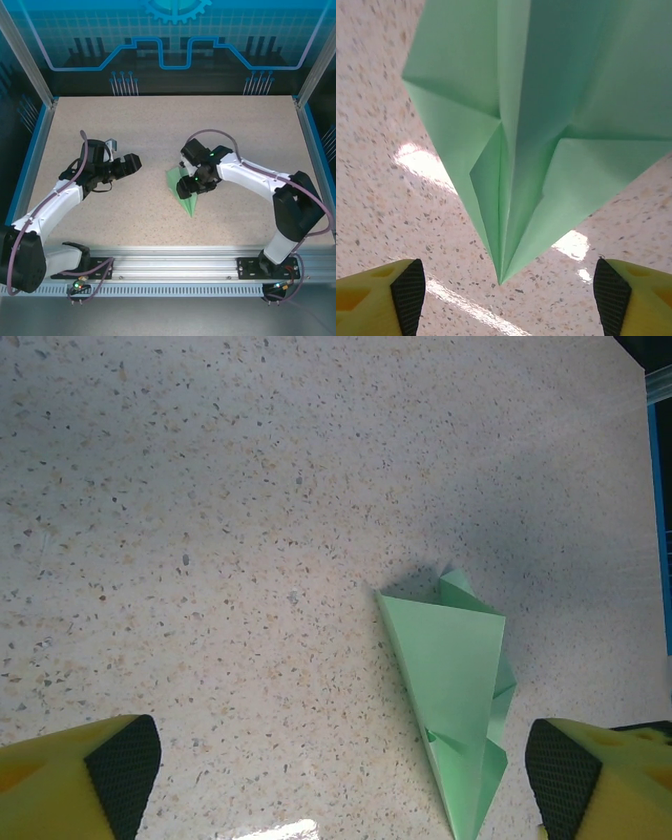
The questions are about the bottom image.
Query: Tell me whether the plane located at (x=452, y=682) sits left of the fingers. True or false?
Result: false
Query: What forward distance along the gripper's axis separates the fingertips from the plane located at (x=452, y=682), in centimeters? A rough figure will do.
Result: 15 cm
